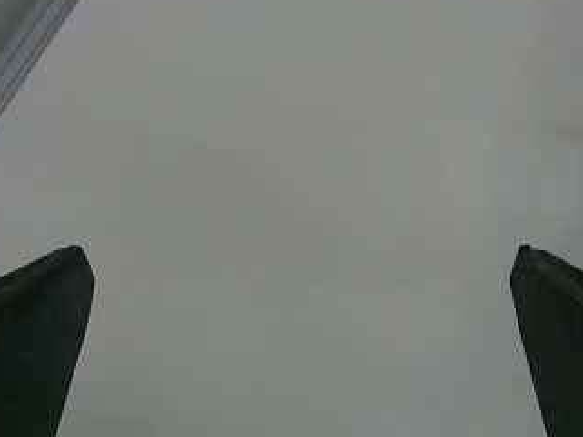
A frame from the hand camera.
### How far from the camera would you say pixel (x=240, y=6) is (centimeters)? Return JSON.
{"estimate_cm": 49.0}

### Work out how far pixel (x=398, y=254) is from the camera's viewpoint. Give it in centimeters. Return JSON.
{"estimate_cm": 40.0}

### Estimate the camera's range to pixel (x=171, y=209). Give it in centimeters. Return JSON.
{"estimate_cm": 43.1}

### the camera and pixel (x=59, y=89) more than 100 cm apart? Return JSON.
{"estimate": false}

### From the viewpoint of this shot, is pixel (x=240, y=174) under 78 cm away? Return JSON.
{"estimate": true}

